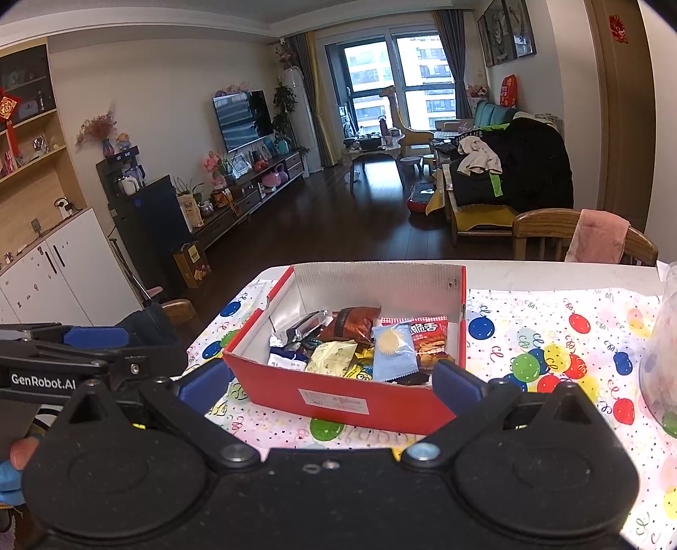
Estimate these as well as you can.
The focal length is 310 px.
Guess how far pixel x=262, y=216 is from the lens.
345.3 cm
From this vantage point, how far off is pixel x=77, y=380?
11.3 cm
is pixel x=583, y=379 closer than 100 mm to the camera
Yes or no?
no
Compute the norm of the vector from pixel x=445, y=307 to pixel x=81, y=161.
257.6 cm
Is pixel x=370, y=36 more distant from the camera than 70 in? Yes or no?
yes
